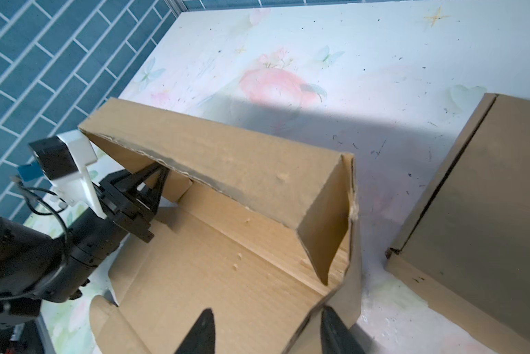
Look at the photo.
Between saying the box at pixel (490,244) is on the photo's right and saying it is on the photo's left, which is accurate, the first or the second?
the first

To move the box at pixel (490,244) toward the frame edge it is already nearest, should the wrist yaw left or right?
left

